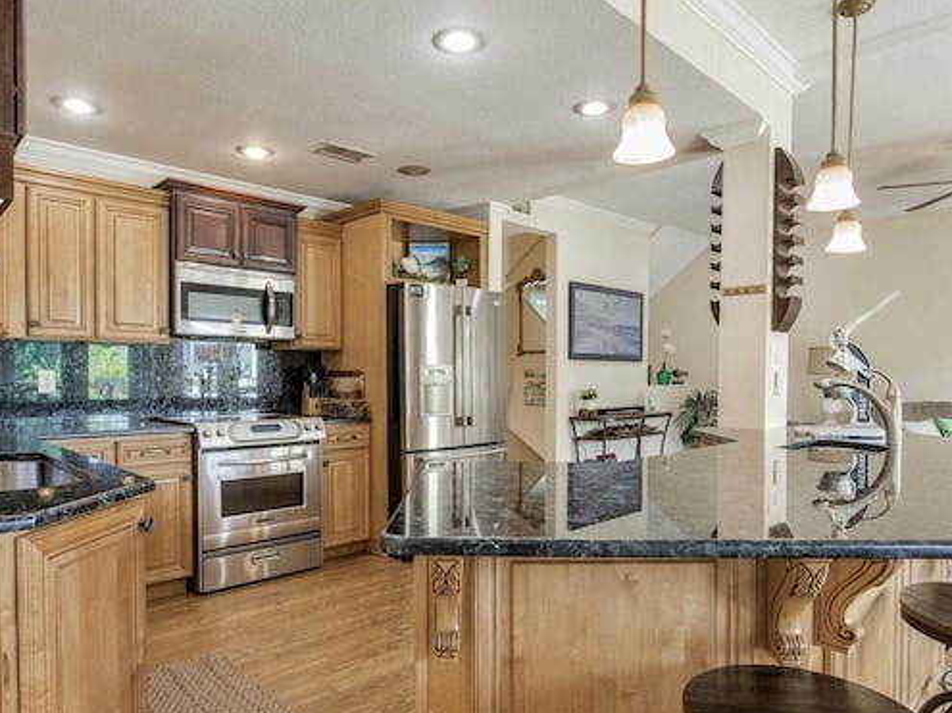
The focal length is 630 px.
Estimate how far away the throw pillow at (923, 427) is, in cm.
458.8
